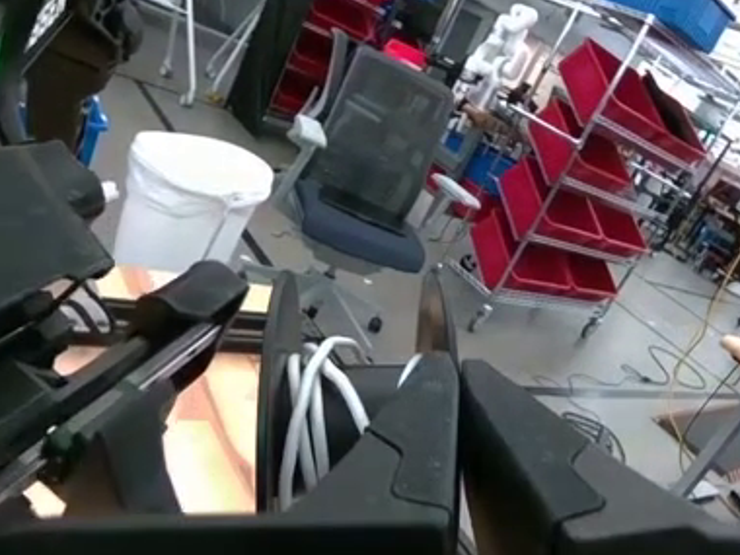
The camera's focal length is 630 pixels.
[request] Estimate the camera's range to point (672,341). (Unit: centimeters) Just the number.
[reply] 460.5
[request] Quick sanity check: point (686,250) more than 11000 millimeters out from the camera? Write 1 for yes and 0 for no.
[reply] 0
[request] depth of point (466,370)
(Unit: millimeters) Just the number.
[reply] 97
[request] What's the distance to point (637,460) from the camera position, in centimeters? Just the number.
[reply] 288.6
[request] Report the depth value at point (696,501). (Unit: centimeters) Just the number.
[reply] 277.1
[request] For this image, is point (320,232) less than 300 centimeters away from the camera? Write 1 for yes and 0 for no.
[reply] 1
